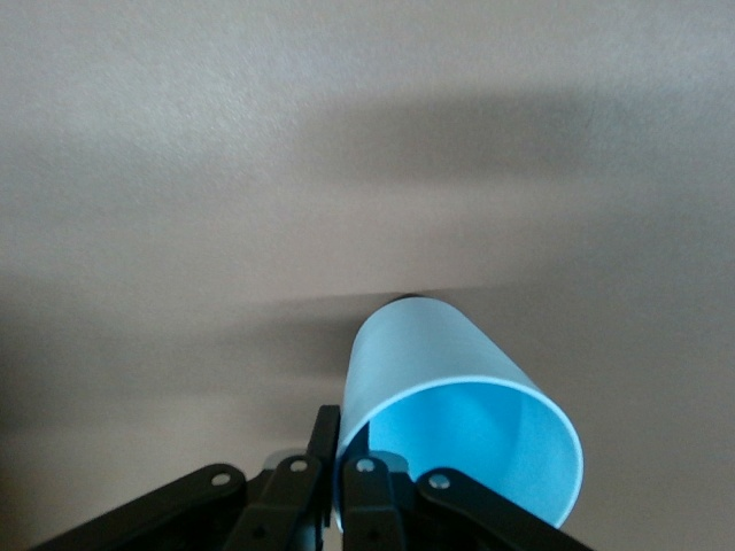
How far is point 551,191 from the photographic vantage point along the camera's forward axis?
0.185m

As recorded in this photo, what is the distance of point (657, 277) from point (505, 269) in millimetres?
68

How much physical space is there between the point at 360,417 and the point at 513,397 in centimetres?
8.0

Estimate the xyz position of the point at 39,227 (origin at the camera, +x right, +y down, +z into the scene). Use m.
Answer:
(-0.147, -0.023, 0.196)

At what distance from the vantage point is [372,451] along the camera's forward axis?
144 mm

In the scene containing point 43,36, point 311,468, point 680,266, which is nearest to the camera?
point 311,468

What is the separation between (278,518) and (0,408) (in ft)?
0.732

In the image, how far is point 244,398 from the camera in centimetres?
22.4

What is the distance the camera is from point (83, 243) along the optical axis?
19.8cm

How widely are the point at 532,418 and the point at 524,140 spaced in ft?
0.356

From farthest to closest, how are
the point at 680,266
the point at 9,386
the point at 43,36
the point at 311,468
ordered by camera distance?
the point at 9,386 > the point at 680,266 > the point at 43,36 > the point at 311,468

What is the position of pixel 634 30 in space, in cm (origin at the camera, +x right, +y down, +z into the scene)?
(9.8, -9.3, 16.4)

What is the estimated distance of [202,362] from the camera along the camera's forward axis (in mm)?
217

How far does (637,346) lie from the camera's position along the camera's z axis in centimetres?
20.9

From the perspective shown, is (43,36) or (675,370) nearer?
(43,36)

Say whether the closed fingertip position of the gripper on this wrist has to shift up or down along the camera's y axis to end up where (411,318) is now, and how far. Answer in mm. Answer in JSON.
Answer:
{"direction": "up", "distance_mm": 47}

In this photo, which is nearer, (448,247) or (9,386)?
(448,247)

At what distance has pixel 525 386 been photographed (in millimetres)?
117

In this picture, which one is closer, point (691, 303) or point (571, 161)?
point (571, 161)

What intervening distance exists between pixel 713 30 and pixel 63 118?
254 mm

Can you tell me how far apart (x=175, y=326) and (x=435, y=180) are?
13.8 cm

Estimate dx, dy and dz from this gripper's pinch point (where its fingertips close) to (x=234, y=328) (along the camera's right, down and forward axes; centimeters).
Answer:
(-5.4, -3.9, 4.6)

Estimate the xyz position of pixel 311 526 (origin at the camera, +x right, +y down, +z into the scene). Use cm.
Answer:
(-1.5, 6.0, 10.8)

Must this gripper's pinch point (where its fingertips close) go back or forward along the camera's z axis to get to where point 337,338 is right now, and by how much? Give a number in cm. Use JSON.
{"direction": "forward", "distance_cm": 4.7}

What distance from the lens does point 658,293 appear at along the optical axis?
0.200m

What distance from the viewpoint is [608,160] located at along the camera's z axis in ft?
0.593

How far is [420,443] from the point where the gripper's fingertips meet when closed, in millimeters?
41
